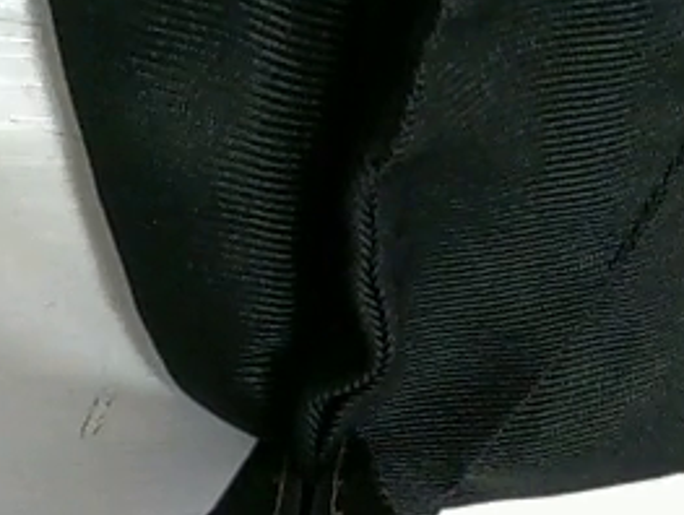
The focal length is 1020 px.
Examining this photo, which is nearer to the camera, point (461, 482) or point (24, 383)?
point (24, 383)

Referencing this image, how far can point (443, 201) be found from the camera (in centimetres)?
12.9

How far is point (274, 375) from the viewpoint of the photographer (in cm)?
13.2

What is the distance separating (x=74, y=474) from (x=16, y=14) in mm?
60

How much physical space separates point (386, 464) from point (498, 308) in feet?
0.096

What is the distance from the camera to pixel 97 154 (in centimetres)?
10.5

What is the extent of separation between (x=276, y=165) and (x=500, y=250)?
0.125ft

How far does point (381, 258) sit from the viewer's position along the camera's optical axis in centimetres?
12.7

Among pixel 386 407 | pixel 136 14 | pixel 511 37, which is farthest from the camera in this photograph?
pixel 386 407

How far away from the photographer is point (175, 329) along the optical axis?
0.401 ft

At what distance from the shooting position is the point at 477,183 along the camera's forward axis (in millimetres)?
130

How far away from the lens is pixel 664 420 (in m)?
0.188

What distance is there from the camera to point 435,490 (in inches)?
6.42

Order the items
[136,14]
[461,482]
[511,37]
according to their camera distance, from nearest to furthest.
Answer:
[136,14] < [511,37] < [461,482]

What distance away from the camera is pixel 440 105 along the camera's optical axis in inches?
4.72

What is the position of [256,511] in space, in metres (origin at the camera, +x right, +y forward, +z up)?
(-0.009, 0.109, -0.027)

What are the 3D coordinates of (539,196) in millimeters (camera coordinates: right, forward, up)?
(26, 137, 8)

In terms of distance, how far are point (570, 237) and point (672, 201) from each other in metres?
0.019

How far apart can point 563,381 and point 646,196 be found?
33 millimetres

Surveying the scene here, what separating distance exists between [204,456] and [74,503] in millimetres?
18

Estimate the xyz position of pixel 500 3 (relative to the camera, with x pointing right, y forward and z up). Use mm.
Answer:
(18, 116, 28)
